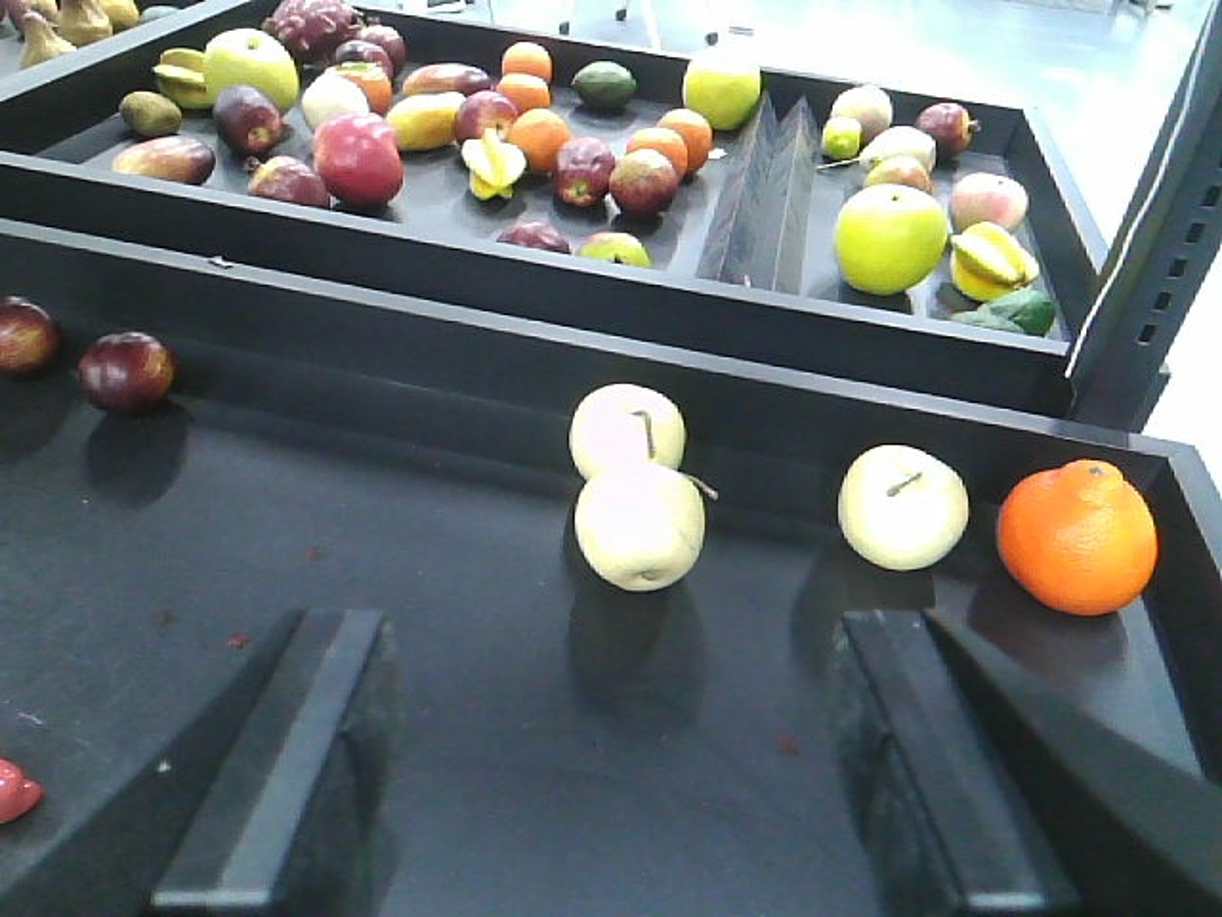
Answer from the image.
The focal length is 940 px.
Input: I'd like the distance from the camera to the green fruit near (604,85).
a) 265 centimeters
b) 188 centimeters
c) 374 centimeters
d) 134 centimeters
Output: d)
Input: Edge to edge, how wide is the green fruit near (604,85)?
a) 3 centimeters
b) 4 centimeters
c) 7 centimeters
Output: c)
